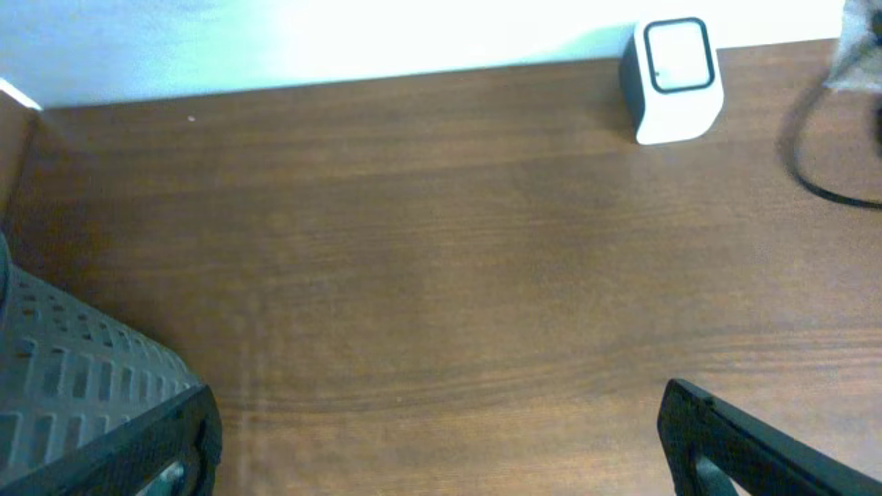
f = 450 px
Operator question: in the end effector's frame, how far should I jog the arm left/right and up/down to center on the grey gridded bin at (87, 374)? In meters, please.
The gripper should go 0.227 meters to the left and 0.125 meters down.

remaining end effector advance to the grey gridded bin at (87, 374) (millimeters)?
Approx. 148 millimeters.

